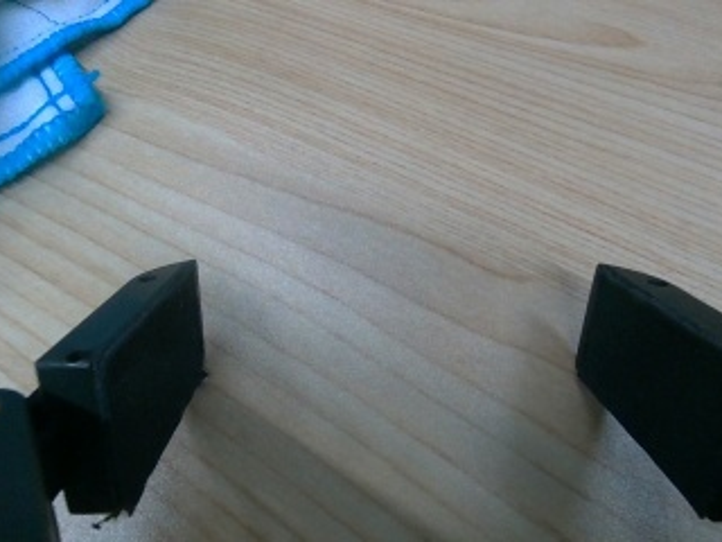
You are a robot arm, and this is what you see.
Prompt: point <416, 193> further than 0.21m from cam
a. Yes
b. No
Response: b. No

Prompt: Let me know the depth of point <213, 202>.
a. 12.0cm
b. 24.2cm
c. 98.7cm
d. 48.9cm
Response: a. 12.0cm

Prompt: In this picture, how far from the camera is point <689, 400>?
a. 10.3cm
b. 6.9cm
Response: b. 6.9cm

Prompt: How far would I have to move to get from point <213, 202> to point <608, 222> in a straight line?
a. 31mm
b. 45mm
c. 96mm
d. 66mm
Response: c. 96mm

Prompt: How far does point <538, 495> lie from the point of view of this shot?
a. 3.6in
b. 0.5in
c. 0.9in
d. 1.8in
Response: a. 3.6in

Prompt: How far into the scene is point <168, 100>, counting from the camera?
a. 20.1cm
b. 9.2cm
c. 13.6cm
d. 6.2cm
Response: c. 13.6cm

